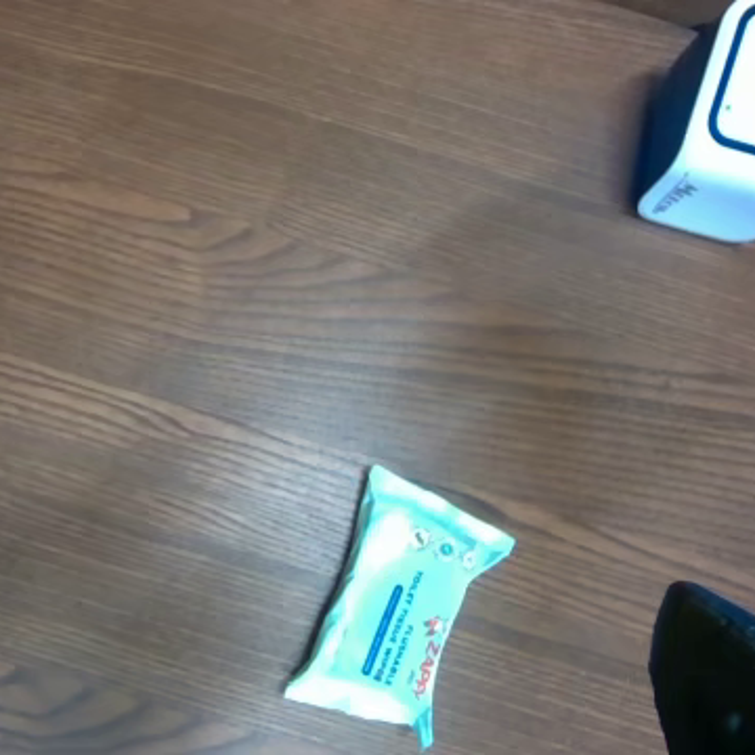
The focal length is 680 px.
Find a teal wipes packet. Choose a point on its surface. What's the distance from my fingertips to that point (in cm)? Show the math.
Where the fingertips would meet: at (280, 621), depth ~ 9.5 cm
Teal wipes packet: at (424, 546), depth ~ 37.3 cm
Forward = object depth - fingertip depth = 37.3 - 9.5 = 27.8 cm
Right of the fingertips ~ 7.6 cm
Down from the fingertips ~ 5.7 cm
Distance = sqrt(forward**2 + right**2 + down**2) = sqrt(27.8**2 + 7.6**2 + 5.7**2) = 29.4 cm
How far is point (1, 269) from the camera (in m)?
0.41
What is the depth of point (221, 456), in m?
0.40
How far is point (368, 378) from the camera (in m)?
0.42
